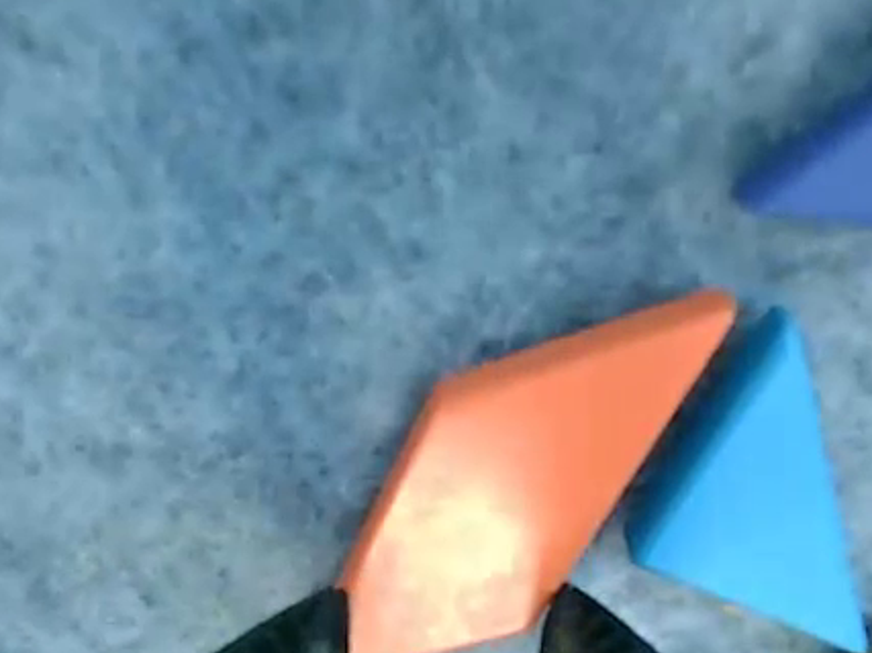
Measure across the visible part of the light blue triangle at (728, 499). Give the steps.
Physical size ≈ 2.5 cm
Opposite edges: (626, 522), (831, 477)
Size in the image = sqrt((831 - 626)^2 + (522 - 477)^2) = 210 px
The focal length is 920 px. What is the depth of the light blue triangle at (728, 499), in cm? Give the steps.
Distance = focal length * physical size / size in the image = 920 * 2.5 / 210 = 11.0 cm
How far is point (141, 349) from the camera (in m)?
0.115
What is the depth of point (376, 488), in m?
0.121
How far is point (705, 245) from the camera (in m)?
0.105
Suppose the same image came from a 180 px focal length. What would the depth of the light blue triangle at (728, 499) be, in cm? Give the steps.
Distance = focal length * physical size / size in the image = 180 * 2.5 / 210 = 2.1 cm
